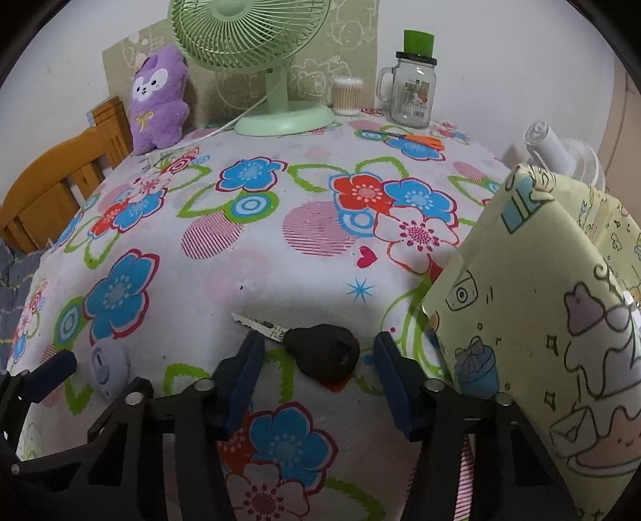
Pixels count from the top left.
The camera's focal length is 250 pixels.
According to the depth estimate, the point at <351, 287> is 14.8 centimetres from the camera.
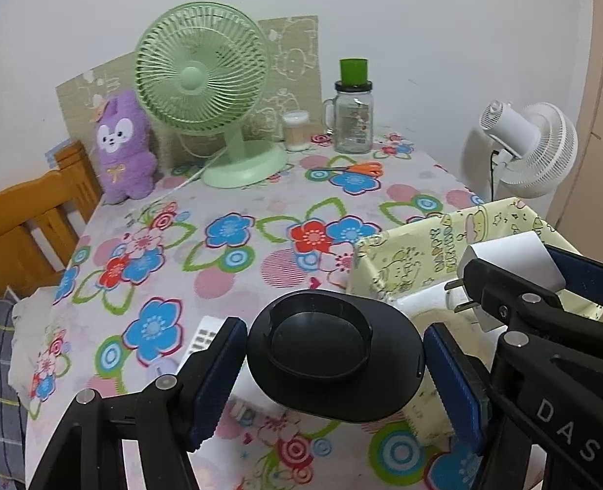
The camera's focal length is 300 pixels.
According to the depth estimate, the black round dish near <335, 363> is 10.6 centimetres from the camera.
